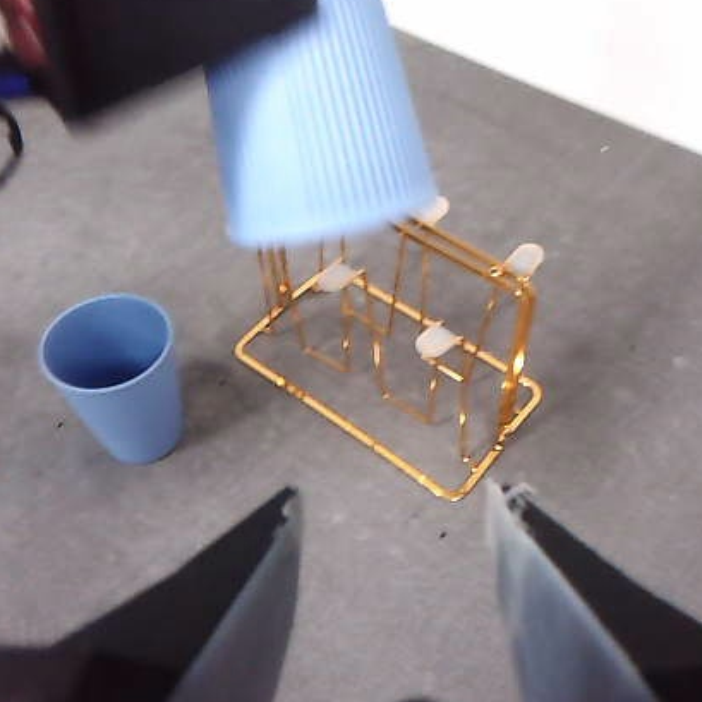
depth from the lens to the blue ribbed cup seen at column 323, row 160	10.2 in.
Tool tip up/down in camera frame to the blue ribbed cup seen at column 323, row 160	Up.
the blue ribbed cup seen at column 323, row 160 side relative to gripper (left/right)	Left.
